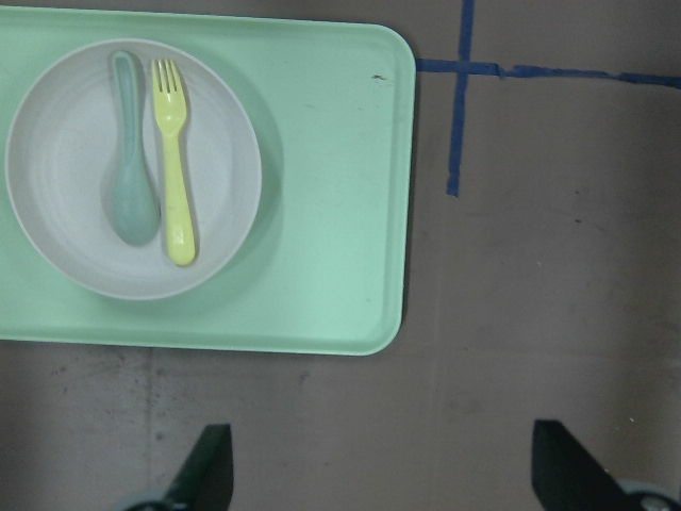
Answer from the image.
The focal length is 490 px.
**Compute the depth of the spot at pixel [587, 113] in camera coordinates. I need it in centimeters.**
about 40.9 centimeters

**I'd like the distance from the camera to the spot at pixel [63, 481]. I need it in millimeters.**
about 439 millimeters

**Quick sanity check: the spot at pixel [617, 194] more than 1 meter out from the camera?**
no

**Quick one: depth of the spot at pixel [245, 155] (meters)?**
about 0.395 meters

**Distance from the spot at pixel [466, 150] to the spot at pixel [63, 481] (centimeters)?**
about 46.0 centimeters

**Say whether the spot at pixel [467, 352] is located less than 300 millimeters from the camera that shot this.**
no

